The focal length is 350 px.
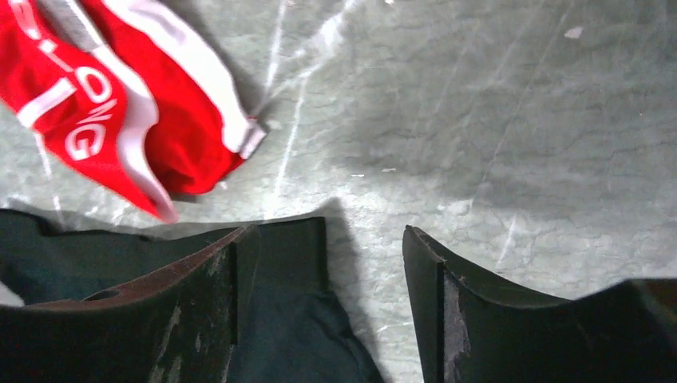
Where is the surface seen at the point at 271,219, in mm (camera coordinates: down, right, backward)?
(18, -45, -210)

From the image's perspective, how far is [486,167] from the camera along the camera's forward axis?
161 millimetres

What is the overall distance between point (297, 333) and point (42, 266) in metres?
0.228

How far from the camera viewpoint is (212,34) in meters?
0.184

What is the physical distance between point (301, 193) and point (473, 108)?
0.100 meters

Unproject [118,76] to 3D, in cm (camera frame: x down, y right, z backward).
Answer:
(-6.7, -13.4, -20.3)

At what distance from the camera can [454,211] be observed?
0.173m

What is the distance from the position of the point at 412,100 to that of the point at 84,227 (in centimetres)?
27.1

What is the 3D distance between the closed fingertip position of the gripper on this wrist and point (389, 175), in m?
0.048

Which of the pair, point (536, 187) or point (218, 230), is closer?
point (536, 187)

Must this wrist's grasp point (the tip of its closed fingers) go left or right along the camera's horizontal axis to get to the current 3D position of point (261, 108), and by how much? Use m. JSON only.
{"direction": "left", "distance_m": 0.040}

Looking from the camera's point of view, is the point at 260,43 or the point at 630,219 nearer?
the point at 630,219

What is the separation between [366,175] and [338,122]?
3.1 centimetres

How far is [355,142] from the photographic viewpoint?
7.00 inches

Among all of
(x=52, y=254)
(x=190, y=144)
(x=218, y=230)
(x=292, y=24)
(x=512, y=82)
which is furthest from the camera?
(x=52, y=254)

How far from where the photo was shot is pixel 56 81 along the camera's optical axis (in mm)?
212

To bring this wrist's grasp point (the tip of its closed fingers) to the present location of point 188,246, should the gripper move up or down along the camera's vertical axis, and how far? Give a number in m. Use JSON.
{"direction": "down", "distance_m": 0.020}

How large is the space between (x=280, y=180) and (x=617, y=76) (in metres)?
0.163

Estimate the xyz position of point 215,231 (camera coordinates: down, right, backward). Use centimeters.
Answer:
(2.7, -8.4, -22.6)

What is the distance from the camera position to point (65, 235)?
268 millimetres

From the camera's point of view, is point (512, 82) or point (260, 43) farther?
point (260, 43)

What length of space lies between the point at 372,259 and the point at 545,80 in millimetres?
121

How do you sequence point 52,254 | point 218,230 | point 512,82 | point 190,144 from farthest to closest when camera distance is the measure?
1. point 52,254
2. point 218,230
3. point 190,144
4. point 512,82

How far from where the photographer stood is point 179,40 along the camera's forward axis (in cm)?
18.0

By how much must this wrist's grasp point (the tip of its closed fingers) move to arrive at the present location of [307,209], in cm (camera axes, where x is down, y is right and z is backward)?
(-0.7, -1.6, -5.0)

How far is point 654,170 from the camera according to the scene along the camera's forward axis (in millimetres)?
141

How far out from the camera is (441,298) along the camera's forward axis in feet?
0.298
